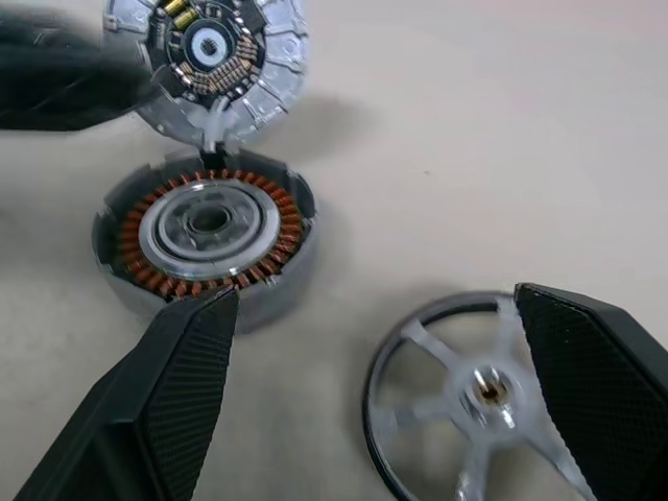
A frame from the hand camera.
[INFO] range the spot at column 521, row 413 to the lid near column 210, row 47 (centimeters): 20.1
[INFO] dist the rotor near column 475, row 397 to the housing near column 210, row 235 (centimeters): 11.8
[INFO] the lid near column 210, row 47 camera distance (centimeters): 19.8
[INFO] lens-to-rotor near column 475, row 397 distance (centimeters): 12.6
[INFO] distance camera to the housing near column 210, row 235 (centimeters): 17.4
